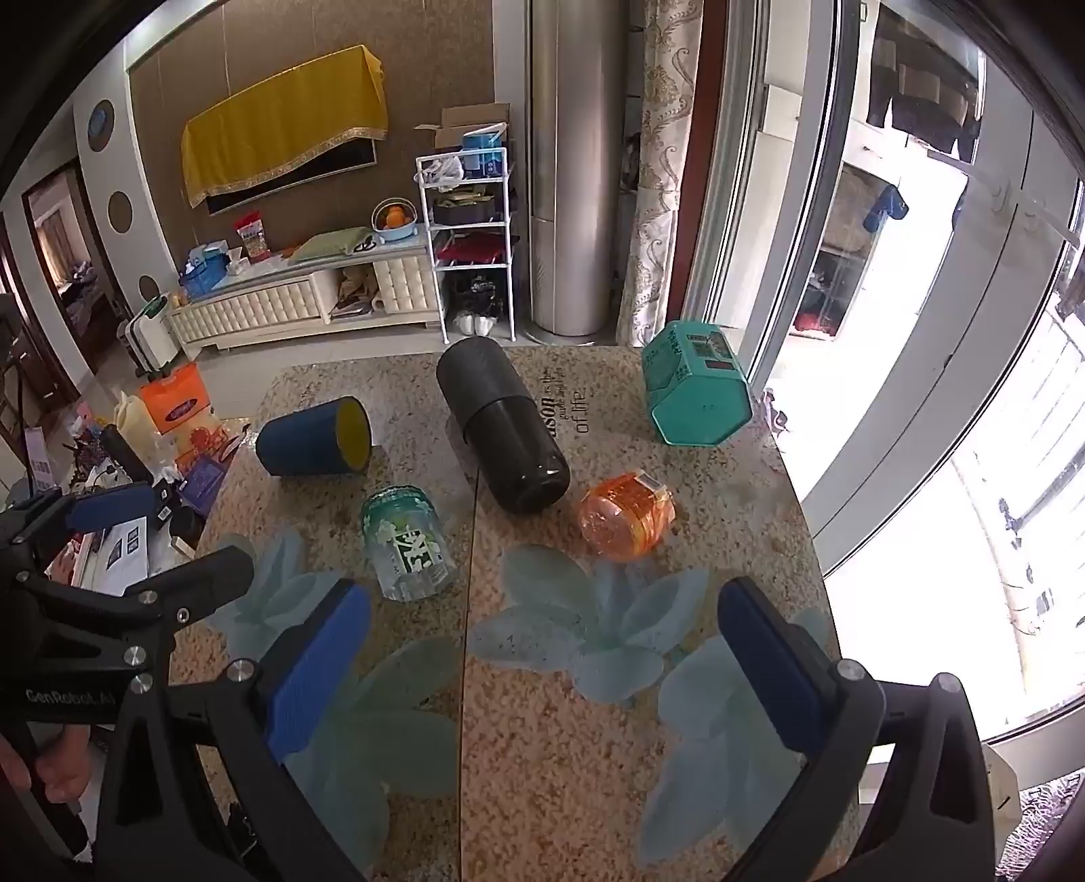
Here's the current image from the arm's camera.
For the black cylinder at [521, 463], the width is sixty-seven millimetres.
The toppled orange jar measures seventy-five millimetres across.
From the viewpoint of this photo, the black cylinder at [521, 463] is three hundred thirty-three millimetres away.
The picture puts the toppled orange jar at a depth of three hundred millimetres.
